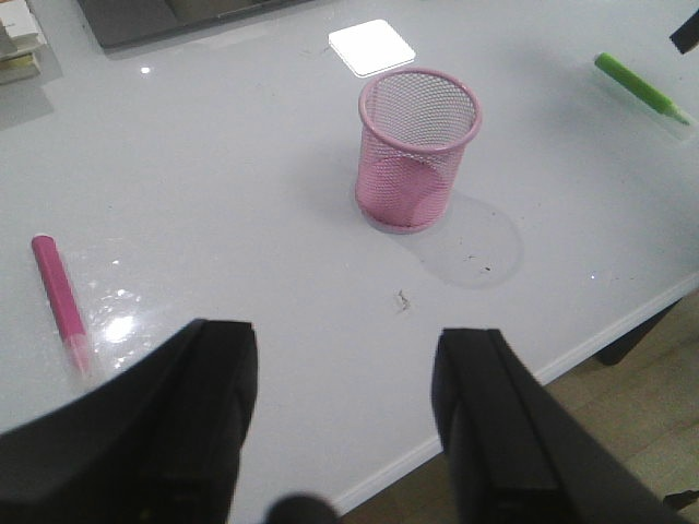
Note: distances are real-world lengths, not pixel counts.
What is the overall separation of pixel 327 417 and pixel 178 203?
0.218m

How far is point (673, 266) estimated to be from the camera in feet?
1.440

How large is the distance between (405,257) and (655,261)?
20.6cm

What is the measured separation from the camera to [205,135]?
49.8cm

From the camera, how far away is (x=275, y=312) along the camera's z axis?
1.302 feet

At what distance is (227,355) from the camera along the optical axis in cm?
10.2

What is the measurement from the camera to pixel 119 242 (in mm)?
425

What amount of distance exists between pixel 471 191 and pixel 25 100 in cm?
42.6

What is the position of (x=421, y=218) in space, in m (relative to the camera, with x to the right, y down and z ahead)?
(0.057, -0.015, 0.435)

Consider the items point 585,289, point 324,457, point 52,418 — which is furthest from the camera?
point 585,289

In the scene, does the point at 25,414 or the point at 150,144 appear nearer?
the point at 25,414

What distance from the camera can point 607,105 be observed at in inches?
21.67

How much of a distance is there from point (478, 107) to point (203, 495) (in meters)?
0.358

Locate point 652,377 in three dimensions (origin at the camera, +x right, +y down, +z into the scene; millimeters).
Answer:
(659, 304, 1178)

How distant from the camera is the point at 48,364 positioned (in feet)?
1.203

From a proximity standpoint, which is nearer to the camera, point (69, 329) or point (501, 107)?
point (69, 329)

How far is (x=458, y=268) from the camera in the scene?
16.81 inches

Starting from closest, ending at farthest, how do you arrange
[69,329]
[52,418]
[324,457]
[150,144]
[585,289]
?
[52,418] < [324,457] < [69,329] < [585,289] < [150,144]

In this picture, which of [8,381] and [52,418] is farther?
[8,381]

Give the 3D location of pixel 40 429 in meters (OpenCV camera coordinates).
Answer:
(-0.042, 0.026, 0.074)

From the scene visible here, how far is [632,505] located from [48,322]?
15.94 inches

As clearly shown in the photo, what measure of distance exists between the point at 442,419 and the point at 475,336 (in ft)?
0.058

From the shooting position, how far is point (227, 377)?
95 mm
